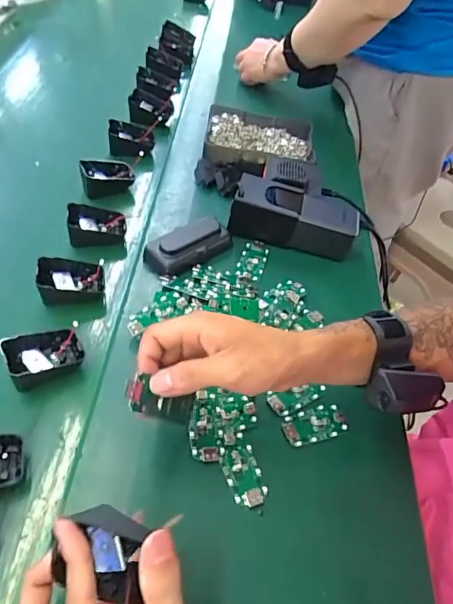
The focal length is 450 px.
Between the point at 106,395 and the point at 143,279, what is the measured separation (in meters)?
0.14

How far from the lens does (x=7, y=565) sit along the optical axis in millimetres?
339

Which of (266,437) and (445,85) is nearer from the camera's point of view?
(266,437)

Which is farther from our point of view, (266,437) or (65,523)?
(266,437)

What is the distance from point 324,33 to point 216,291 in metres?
0.45

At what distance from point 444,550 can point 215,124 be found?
599 mm

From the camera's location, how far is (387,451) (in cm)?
42.2

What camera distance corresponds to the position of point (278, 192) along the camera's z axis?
562 mm

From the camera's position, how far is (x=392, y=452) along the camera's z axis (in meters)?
0.42

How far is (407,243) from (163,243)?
69.4cm

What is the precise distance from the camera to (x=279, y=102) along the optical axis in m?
0.91

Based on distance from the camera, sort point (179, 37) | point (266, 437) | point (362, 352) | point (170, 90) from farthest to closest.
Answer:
point (179, 37) > point (170, 90) > point (266, 437) > point (362, 352)

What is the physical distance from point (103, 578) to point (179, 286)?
28.9 cm

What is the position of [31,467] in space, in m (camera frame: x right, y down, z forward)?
(-0.166, 0.141, 0.385)

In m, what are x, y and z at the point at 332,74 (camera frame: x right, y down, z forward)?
(0.178, -0.384, 0.762)

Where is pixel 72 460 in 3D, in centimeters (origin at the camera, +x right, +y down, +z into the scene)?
(-13.1, 13.5, 38.5)

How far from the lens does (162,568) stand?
0.24m

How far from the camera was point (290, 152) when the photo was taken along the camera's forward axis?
0.67 meters

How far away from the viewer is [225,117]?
2.296ft

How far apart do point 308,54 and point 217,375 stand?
61.8 cm

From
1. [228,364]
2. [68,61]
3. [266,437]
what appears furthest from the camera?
[68,61]

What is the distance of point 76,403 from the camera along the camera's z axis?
1.374 feet
